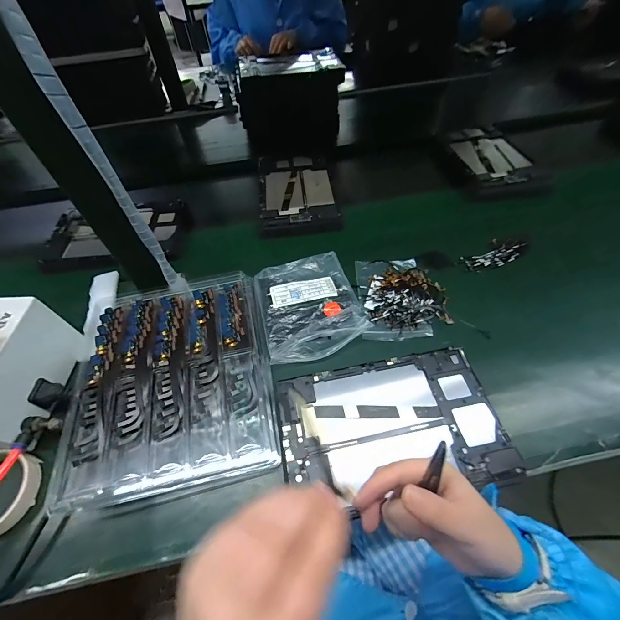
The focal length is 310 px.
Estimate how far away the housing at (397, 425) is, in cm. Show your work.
Opposite edges: (283, 458), (498, 416)
Actual size ≈ 24.6 cm
Apparent size = √((498 - 283)² + (458 - 416)²) = 219 px
Distance from the camera = focal length × actual size / apparent size = 310 × 24.6 / 219 = 34.8 cm
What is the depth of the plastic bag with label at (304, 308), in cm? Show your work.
Opposite edges: (267, 347), (369, 321)
Actual size ≈ 15.4 cm
Apparent size = √((369 - 267)² + (347 - 321)²) = 105 px
Distance from the camera = focal length × actual size / apparent size = 310 × 15.4 / 105 = 45.5 cm
